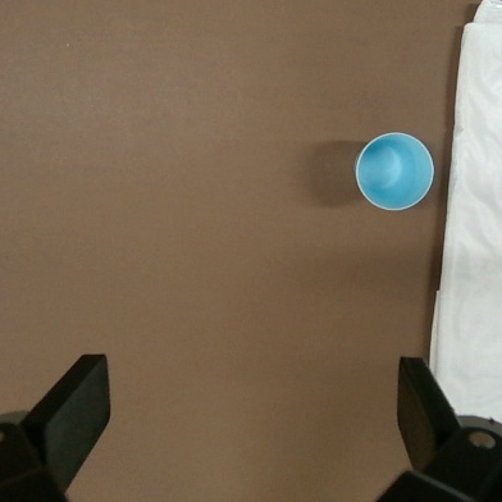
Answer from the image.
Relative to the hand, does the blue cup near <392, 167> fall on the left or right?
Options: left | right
right
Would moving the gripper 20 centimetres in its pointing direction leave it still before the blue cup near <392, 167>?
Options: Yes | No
Yes
